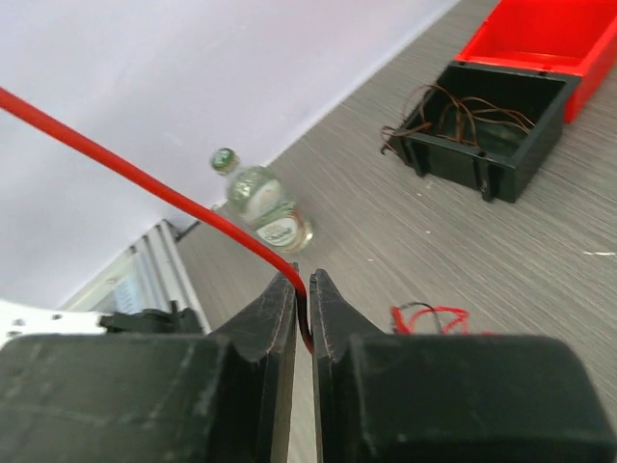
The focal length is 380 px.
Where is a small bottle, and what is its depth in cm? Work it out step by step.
Pixel: (257, 197)
Edge pixels: (239, 214), (280, 184)
Apparent span = sqrt((280 - 239)^2 + (214 - 184)^2) = 51 px
Physical span ≈ 5.9 cm
Depth = focal length * physical span / apparent span = 380 * 5.9 / 51 = 44.0 cm
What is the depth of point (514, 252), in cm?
37.6
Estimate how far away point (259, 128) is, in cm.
66.0
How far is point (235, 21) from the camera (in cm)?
54.2
